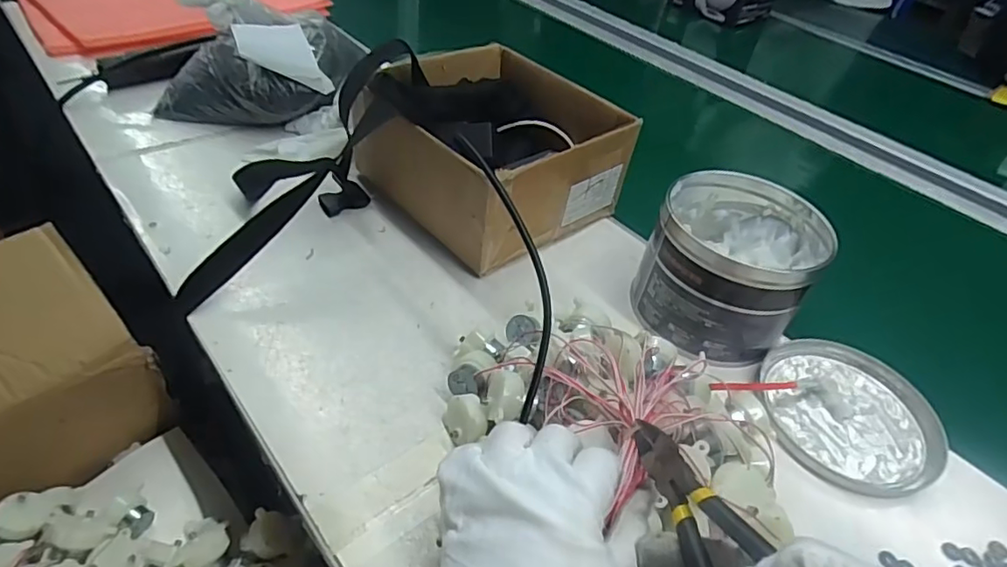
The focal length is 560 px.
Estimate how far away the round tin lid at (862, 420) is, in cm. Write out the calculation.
Endpoints: (759, 370), (946, 464)
Real size ≈ 16.1 cm
Size in pixels = √((946 - 759)² + (464 - 370)²) = 209 px
Depth = focal length · real size / size in pixels = 560 · 16.1 / 209 = 43.1 cm
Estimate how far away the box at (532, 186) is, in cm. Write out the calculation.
Endpoints: (419, 59), (617, 201)
Real size ≈ 23.8 cm
Size in pixels = √((617 - 419)² + (201 - 59)²) = 244 px
Depth = focal length · real size / size in pixels = 560 · 23.8 / 244 = 54.6 cm
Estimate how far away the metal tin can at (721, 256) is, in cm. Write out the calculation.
Endpoints: (785, 187), (680, 350)
Real size ≈ 16.2 cm
Size in pixels = √((785 - 680)² + (350 - 187)²) = 194 px
Depth = focal length · real size / size in pixels = 560 · 16.2 / 194 = 46.8 cm
